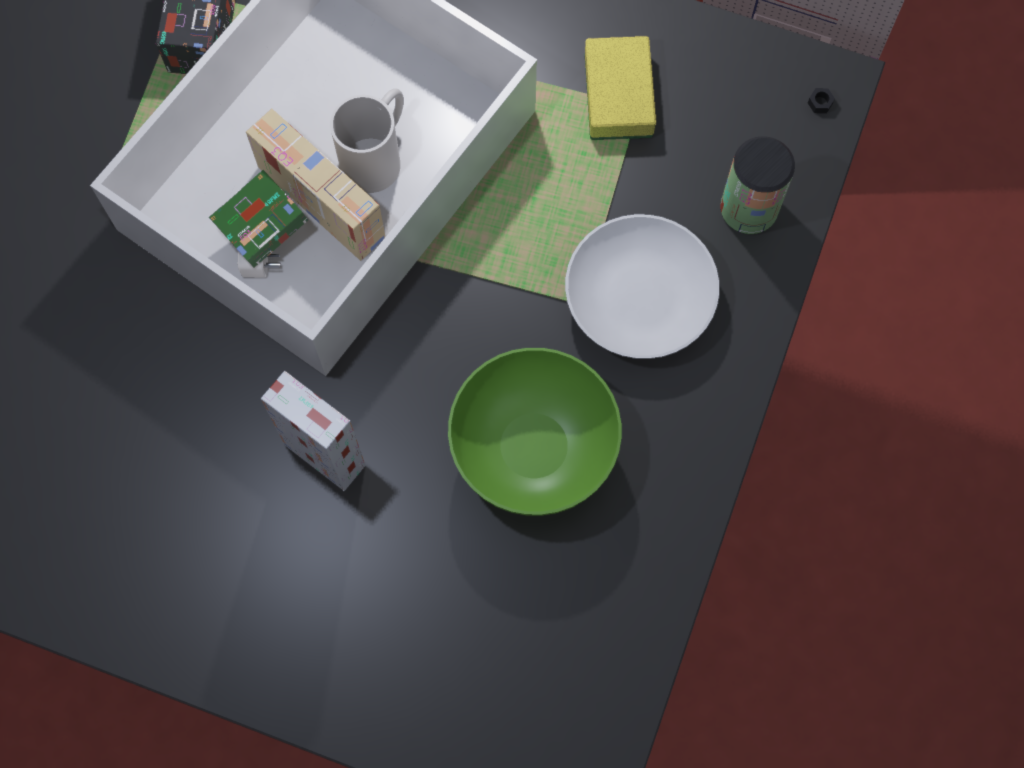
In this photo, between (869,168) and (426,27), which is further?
(869,168)

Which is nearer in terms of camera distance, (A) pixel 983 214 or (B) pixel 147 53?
(B) pixel 147 53

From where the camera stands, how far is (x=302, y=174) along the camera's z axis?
1.740 m

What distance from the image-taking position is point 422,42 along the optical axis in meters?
1.887

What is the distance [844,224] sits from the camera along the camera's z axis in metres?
2.827

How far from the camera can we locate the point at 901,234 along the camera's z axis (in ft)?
9.257

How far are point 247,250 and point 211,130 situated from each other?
197 mm

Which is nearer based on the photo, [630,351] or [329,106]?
[630,351]

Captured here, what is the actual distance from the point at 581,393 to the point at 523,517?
0.148 meters

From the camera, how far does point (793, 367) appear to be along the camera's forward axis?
274.7 centimetres

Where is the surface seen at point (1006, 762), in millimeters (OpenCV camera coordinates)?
(786, 601, 2546)

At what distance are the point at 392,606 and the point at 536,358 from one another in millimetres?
306

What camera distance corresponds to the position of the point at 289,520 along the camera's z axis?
1724 millimetres

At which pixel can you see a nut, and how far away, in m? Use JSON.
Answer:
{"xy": [823, 94], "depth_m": 1.869}

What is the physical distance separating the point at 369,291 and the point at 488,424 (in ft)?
0.634

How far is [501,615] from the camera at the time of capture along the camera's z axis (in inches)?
66.62

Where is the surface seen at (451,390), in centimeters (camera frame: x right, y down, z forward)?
(-6.7, 0.7, 176.8)

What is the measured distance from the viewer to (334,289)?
1.798 meters

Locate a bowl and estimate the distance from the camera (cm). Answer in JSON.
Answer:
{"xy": [534, 431], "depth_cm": 174.9}
